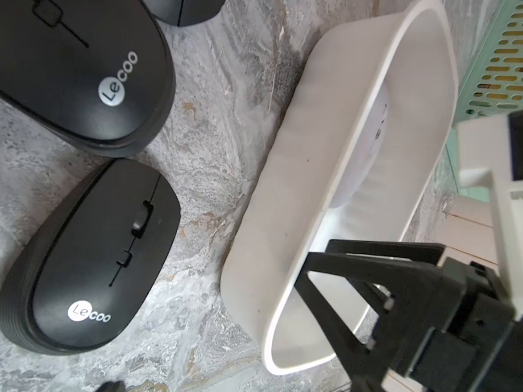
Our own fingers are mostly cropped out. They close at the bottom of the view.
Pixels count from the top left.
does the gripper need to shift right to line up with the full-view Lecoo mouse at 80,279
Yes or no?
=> No.
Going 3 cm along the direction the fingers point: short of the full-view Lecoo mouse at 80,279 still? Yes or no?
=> Yes.
